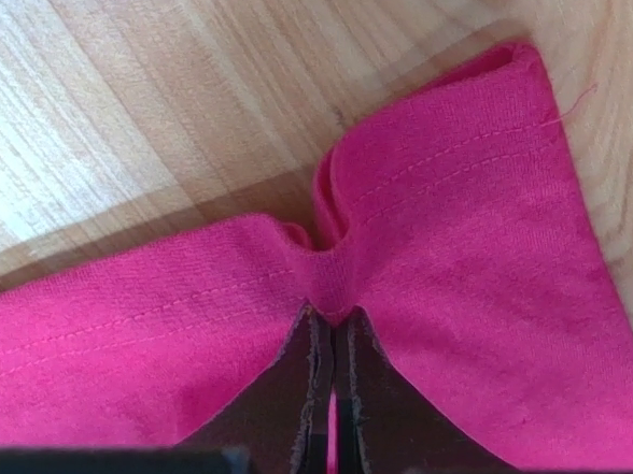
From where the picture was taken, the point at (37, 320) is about 6.1 in away.
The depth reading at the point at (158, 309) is 6.1 in.
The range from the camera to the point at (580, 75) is 5.7 in.
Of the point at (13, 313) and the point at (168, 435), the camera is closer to the point at (13, 313).
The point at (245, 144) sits 5.7 in from the camera.
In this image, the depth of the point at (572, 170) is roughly 6.1 in.
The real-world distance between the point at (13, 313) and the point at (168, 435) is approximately 2.0 in.
